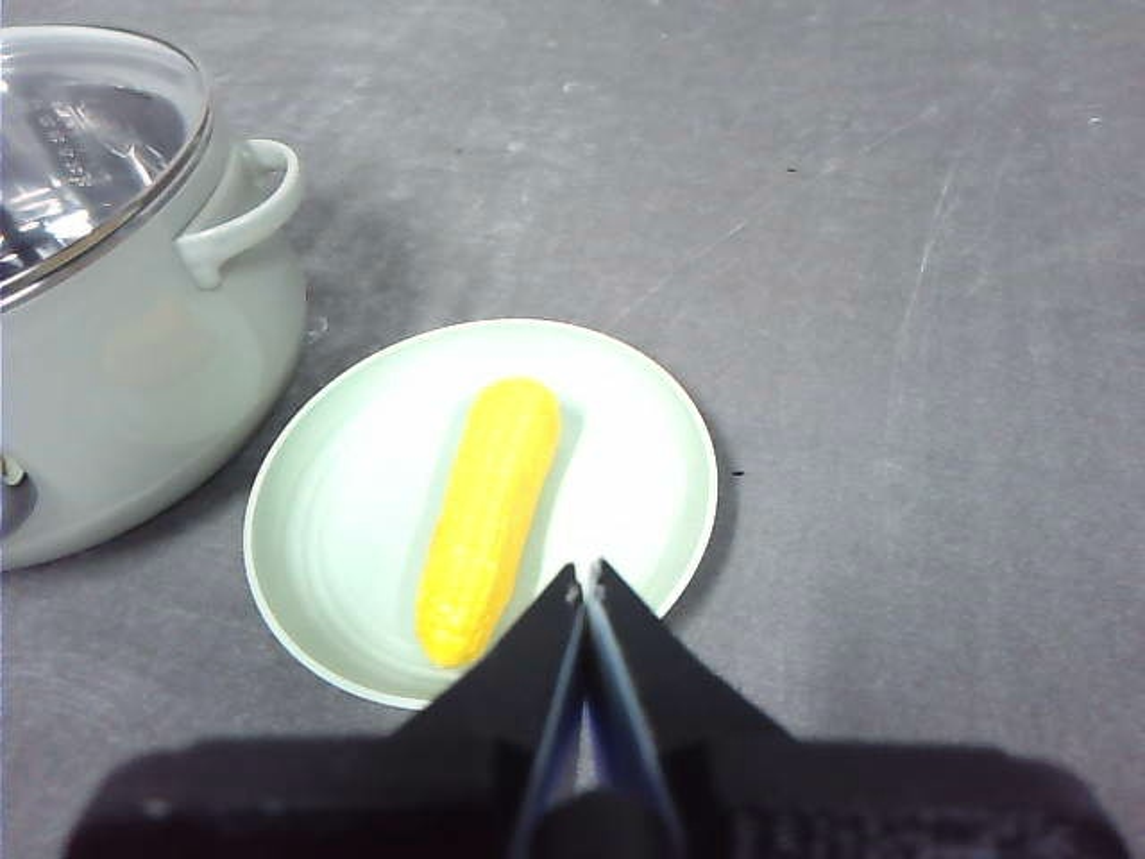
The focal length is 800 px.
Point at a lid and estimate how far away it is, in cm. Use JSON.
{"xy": [104, 106], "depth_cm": 40.1}
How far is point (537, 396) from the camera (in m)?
0.354
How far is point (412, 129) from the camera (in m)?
0.583
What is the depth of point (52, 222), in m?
0.416
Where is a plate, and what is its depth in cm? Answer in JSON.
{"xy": [347, 491], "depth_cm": 37.0}
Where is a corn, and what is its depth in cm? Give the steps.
Location: (507, 448)
Edge pixels: (442, 665), (527, 378)
Apparent size = √((527 - 442)² + (665 - 378)²) = 299 px
True size ≈ 12.8 cm
Distance from the camera = focal length × true size / apparent size = 800 × 12.8 / 299 = 34.2 cm
